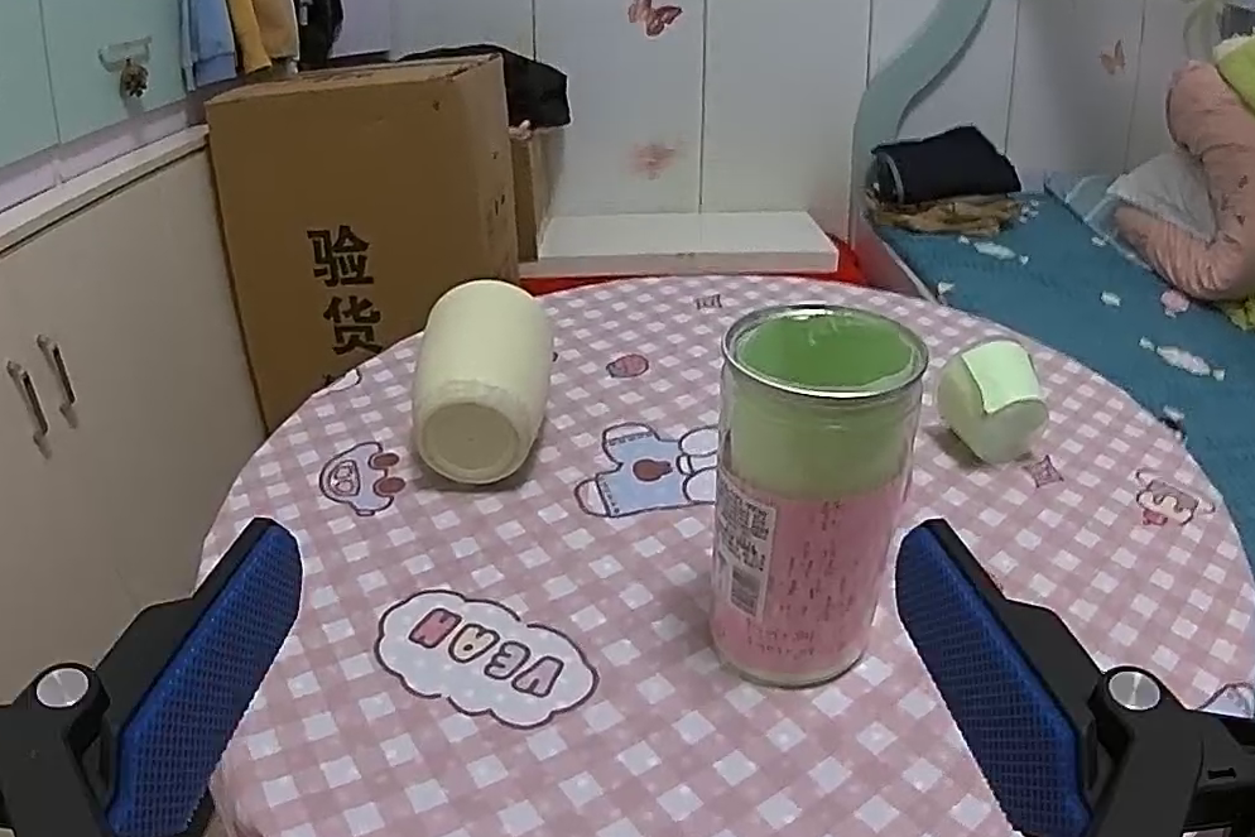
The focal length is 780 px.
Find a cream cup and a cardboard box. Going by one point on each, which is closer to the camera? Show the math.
Cream cup: at (477, 398), depth ≈ 36.9 cm
Cardboard box: at (378, 230), depth ≈ 115.7 cm
Compare the depths: 36.9 < 115.7
Answer: cream cup
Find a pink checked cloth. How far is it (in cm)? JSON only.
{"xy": [546, 822], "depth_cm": 21.7}
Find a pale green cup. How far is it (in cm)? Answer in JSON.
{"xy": [990, 402], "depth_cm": 36.6}
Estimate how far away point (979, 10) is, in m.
1.60
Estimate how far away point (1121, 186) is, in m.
1.45
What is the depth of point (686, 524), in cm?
36.4
